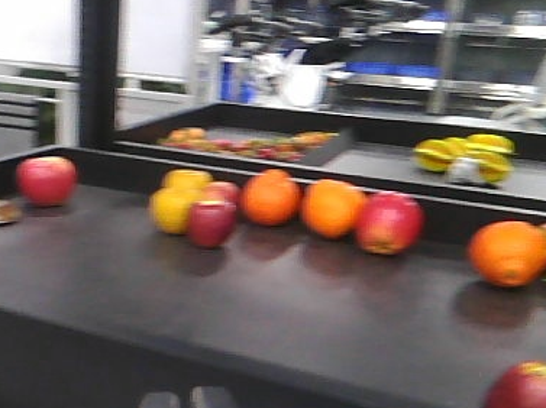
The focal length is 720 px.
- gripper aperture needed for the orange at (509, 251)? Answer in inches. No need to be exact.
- It measures about 4 inches.
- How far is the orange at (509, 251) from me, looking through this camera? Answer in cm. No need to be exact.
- I'd say 96 centimeters.
